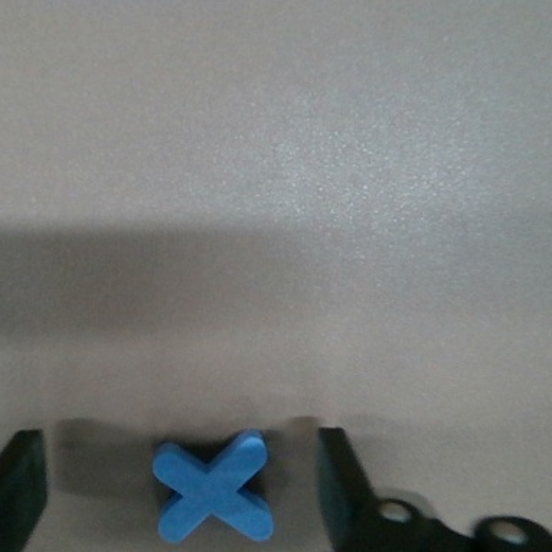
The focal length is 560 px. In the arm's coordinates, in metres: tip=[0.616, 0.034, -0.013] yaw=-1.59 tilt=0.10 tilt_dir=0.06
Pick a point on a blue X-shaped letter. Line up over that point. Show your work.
Blue X-shaped letter: pixel (209, 489)
Going straight down, the gripper lands at: (180, 445)
Offset right in the picture ~ 0.008 m
Offset up in the picture ~ -0.007 m
Picture right, in the arm's axes = (cos(yaw), sin(yaw)) = (cos(-1.59), sin(-1.59)) = (-0.019, -1.000)
Picture up, in the arm's axes = (-sin(yaw), cos(yaw)) = (1.000, -0.019)
Move = offset right * picture right + offset up * picture up = 0.008 * (-0.019, -1.000) + (-0.007) * (1.000, -0.019) = (-0.007, -0.008) m
Goal = tip + move = (0.616, 0.034) + (-0.007, -0.008) = (0.609, 0.026) m
Distance to move = sqrt((-0.007)**2 + (-0.008)**2) = 0.011 m
Already lined up (within 0.02 m)? 0.011 < 0.02, so yes
